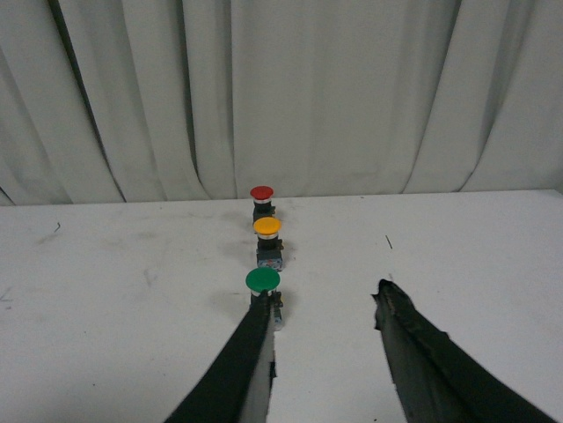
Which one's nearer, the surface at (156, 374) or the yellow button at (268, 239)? The surface at (156, 374), by the look of it.
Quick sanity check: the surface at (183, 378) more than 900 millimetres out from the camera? no
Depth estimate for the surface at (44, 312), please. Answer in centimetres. Depth: 45.6 centimetres.
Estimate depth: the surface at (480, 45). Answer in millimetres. It's 532 millimetres away.
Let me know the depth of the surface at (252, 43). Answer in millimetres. Depth: 526 millimetres.
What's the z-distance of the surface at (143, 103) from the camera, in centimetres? It's roughly 57.0 centimetres from the lens.
